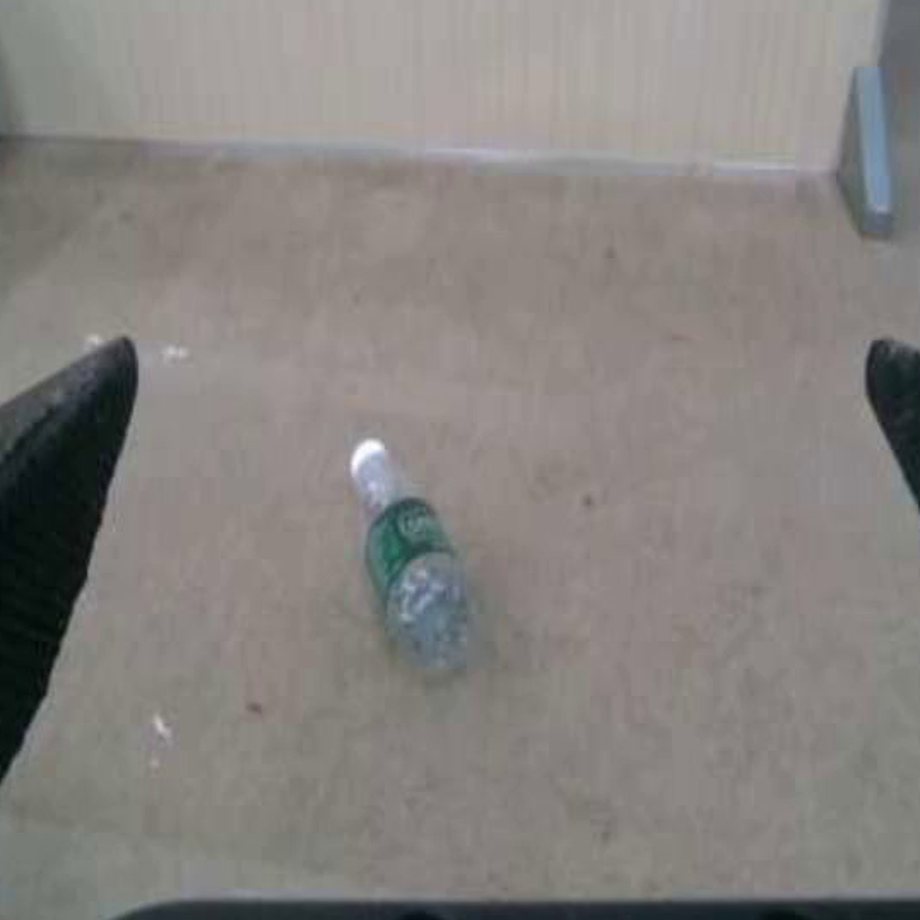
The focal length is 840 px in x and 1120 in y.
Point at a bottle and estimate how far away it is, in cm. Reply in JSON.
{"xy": [418, 573], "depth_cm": 51.8}
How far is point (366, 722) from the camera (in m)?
0.520
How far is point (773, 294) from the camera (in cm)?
85.7
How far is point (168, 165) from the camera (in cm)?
117.5
